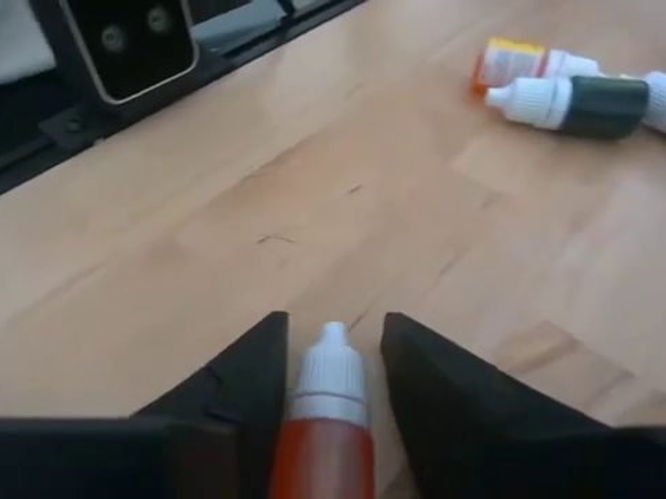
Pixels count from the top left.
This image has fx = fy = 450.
The distance between the lens and the surface at column 638, row 85 is 144 mm.
From the lens, the surface at column 2, row 75 is about 168 mm away.
The small red bottle at column 323, row 416 sits 83 mm from the camera.
Looking through the camera, the surface at column 269, row 449 is about 80 mm away.
The scene depth at the surface at column 544, row 196 is 134 mm.
The camera sees the surface at column 167, row 297 at a depth of 111 mm.
From where the picture was taken, the surface at column 312, row 43 is about 191 mm away.
The real-world distance between the small red bottle at column 323, row 416 and the surface at column 2, row 75 is approximately 184 mm.
